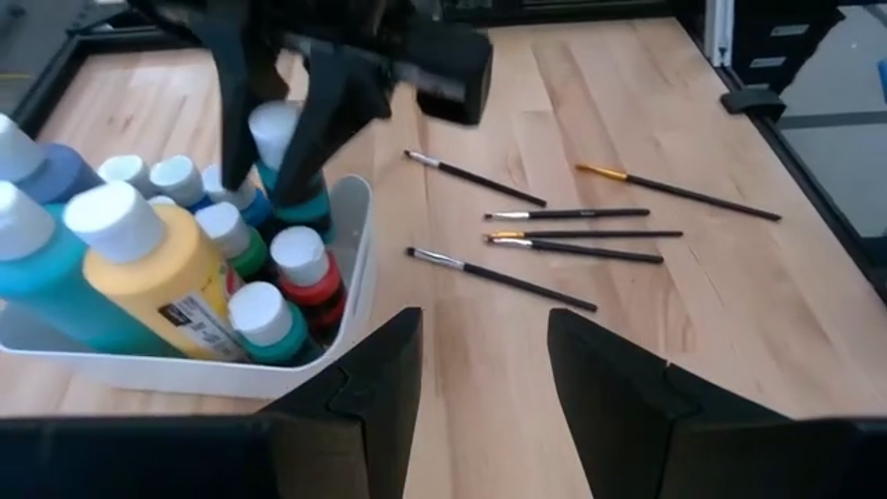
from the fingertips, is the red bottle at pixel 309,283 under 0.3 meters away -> yes
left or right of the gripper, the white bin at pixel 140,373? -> left
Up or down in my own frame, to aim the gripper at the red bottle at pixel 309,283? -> down
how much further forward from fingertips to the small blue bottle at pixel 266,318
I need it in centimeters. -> 10
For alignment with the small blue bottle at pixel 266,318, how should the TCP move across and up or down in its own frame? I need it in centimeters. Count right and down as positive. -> (-10, 5)
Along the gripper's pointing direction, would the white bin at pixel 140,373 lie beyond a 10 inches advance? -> no
